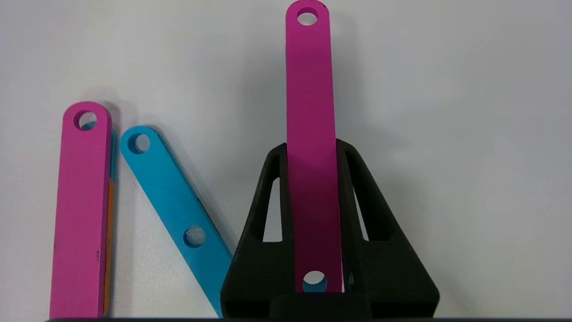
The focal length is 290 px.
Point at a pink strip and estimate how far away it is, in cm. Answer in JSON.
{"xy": [309, 89], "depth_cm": 12.6}
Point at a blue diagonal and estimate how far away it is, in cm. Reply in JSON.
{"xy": [171, 197], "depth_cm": 13.4}
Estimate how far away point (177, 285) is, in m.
0.14
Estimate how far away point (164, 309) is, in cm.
13.4
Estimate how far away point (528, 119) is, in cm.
15.8
